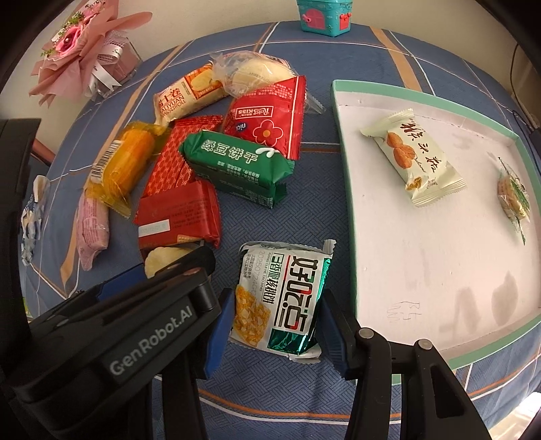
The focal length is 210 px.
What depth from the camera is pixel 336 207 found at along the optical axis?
0.469ft

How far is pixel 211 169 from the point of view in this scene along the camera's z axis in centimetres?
12.5

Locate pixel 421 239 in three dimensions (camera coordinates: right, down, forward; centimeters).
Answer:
(10.8, 0.1, 12.5)

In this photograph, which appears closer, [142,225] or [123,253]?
[142,225]

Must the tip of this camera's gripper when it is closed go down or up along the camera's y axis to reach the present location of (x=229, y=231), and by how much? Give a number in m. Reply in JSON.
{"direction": "up", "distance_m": 0.042}

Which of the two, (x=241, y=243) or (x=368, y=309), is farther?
(x=241, y=243)

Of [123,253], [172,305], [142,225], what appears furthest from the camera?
[123,253]

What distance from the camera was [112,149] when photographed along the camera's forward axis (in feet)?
0.48

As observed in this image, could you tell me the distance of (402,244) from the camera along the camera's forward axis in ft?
0.42

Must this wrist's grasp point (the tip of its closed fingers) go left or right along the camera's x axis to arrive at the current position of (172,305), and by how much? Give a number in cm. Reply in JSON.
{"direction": "left", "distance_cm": 3.4}

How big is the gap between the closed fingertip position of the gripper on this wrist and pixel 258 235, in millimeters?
44

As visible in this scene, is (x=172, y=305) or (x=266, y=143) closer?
(x=172, y=305)

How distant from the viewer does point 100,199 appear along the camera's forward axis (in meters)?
0.15

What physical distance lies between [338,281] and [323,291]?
3.1cm

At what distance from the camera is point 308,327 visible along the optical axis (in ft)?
0.33

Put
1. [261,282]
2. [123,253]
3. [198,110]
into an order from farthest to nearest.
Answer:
[198,110] → [123,253] → [261,282]

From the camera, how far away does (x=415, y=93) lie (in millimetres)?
126

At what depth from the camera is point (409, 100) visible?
0.447 ft

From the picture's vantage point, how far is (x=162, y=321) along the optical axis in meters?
0.05

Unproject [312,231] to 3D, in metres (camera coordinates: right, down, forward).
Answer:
(0.026, -0.005, 0.142)

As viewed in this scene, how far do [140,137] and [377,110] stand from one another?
0.23 m

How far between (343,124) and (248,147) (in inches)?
3.79

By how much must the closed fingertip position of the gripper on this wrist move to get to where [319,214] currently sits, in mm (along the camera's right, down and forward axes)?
(31, -53, 14)

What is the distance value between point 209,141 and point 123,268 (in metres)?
0.14

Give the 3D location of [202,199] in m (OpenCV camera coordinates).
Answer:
(-0.048, -0.026, 0.133)

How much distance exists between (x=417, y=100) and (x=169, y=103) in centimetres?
25.5

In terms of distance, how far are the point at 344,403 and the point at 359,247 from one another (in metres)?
0.11
